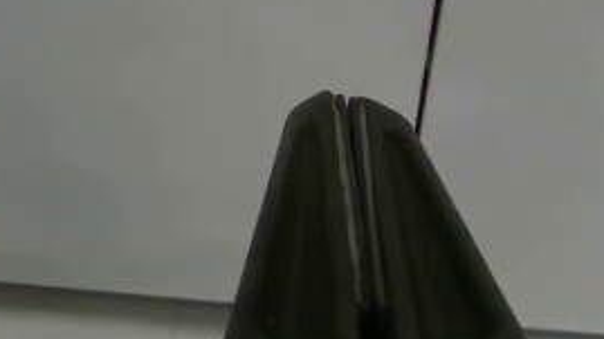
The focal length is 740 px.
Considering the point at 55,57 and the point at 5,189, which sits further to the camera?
the point at 5,189

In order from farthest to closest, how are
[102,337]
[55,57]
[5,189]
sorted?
[102,337], [5,189], [55,57]

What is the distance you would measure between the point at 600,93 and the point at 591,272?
232 mm

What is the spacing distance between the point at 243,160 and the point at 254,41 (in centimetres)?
11.9

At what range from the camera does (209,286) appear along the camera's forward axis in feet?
2.260

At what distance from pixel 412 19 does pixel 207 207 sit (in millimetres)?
245

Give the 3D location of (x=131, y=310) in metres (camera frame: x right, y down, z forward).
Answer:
(-0.177, 0.149, 0.775)

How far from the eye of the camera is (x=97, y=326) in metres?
0.762

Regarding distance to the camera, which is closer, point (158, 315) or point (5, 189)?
point (5, 189)

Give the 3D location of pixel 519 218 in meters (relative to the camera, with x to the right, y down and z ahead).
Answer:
(0.171, 0.039, 0.581)

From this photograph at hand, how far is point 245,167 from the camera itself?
21.35 inches

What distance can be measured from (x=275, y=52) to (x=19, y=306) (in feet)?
1.577

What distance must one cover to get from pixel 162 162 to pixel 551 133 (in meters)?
0.274

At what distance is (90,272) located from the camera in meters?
0.682

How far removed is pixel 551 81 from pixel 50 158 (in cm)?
35.6

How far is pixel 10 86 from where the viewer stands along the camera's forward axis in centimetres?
48.5

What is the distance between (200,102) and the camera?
0.488 metres

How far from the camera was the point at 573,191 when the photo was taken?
0.550 m

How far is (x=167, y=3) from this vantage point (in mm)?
422

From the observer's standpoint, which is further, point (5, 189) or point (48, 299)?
point (48, 299)

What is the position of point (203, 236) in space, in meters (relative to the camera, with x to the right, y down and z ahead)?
(-0.082, 0.058, 0.623)

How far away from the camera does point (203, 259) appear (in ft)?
2.135

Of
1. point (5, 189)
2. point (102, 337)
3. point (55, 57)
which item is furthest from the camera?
point (102, 337)
